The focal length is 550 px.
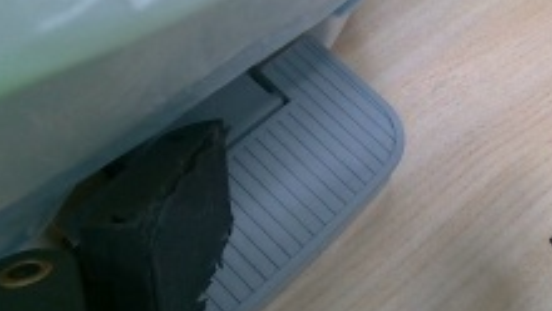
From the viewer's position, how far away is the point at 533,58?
0.471ft

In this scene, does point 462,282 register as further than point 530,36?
No

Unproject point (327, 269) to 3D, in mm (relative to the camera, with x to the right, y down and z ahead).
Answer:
(11, 24, 116)

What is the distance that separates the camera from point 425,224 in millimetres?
120

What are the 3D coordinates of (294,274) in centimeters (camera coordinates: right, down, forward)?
(0.4, 2.4, 11.2)

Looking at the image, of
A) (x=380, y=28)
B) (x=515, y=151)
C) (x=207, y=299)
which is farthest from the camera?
(x=380, y=28)

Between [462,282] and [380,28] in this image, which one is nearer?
[462,282]

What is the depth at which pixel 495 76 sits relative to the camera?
0.141m

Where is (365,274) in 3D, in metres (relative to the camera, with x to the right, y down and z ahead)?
(0.019, 0.025, 0.115)

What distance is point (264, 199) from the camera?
11.6 centimetres

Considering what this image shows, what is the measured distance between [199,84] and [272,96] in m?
0.042

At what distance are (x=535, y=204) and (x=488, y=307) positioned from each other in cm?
2.9

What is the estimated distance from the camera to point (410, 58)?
14.4 cm

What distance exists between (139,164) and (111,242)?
0.064ft

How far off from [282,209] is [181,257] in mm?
42

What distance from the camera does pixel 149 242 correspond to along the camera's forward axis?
0.066m

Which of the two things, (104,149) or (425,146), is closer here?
(104,149)

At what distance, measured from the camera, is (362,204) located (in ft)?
0.384

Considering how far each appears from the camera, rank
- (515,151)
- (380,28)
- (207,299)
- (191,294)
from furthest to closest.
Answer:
(380,28) → (515,151) → (207,299) → (191,294)

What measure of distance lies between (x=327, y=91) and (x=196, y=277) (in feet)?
0.196

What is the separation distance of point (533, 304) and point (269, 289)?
0.056 m

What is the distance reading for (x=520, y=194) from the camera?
0.123 m

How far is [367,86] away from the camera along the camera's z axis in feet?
0.415
